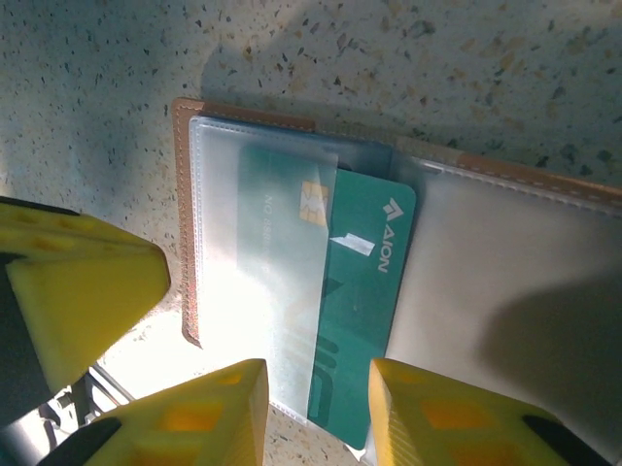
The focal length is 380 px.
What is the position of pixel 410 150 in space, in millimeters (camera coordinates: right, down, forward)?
(24, -21, 92)

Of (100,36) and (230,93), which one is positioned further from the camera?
(100,36)

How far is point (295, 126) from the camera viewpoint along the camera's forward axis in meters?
0.11

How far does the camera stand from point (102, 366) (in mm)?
261

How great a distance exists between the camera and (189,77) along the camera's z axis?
132 millimetres

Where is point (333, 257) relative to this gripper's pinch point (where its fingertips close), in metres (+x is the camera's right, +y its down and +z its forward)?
(0.004, -0.029, 0.008)

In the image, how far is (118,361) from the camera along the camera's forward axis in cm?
24.2

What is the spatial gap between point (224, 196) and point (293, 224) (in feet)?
0.09

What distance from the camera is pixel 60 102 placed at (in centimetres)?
18.8

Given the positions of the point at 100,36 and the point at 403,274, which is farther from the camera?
the point at 100,36

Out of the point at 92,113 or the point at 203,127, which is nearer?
the point at 203,127

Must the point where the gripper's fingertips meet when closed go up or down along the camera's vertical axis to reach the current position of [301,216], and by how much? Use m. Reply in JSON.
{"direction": "up", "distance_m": 0.040}

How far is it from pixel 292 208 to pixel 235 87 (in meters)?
0.05

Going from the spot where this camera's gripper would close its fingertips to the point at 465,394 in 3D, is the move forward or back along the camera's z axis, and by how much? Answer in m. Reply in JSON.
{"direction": "back", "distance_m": 0.023}

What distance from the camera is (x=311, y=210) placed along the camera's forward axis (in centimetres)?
10.0

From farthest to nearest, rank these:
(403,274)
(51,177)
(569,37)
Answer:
(51,177), (403,274), (569,37)

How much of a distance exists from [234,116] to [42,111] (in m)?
0.14

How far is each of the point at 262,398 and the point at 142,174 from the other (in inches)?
4.74

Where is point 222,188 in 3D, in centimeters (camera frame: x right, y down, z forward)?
(-2.9, -1.5, 12.0)

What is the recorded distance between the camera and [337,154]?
91 mm

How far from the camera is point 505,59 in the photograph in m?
0.08

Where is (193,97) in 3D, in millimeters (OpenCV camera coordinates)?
(-42, -49, 134)

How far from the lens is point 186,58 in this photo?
130mm

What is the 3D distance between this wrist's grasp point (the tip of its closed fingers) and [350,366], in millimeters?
18

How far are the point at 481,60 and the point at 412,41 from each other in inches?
0.65

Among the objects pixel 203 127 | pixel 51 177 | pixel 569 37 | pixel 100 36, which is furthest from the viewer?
pixel 51 177

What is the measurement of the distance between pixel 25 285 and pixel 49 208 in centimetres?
5.0
